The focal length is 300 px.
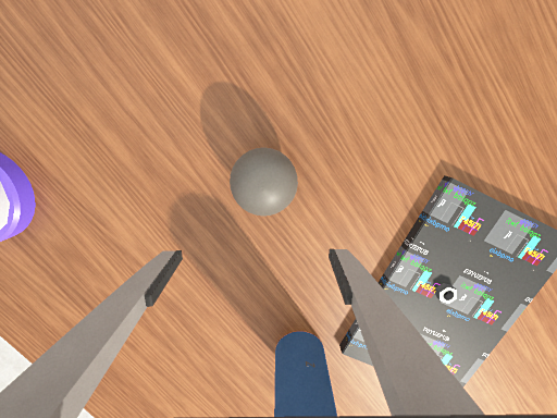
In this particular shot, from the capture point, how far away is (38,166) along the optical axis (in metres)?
0.275

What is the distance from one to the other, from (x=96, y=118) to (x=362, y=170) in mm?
243

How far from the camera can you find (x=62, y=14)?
0.242 metres

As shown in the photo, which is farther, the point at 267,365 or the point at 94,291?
the point at 267,365

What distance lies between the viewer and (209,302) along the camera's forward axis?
0.314 m

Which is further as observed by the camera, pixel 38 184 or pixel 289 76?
pixel 38 184

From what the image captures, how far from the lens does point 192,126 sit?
266 mm

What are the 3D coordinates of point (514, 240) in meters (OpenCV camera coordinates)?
(0.221, 0.029, 0.281)

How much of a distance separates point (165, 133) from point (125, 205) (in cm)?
8.0

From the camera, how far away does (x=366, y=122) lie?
26.5cm

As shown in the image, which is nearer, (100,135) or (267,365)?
(100,135)

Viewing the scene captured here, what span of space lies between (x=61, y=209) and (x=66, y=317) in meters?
0.121

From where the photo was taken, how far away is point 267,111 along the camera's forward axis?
26.2 centimetres

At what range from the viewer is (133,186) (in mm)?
280

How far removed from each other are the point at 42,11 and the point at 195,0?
12.4 cm

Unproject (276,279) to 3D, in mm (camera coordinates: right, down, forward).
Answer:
(-2, 72, 306)

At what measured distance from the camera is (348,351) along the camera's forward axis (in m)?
0.314
